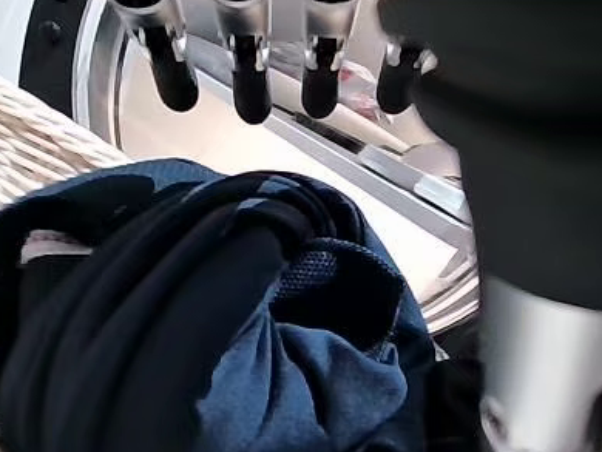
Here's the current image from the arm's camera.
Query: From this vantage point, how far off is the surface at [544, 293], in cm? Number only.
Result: 6.7
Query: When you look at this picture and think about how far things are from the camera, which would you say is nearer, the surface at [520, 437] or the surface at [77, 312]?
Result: surface at [520, 437]
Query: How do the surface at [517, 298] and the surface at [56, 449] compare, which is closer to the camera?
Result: surface at [517, 298]
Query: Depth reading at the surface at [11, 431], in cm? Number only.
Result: 11.6
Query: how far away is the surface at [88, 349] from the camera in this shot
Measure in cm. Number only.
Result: 10.7
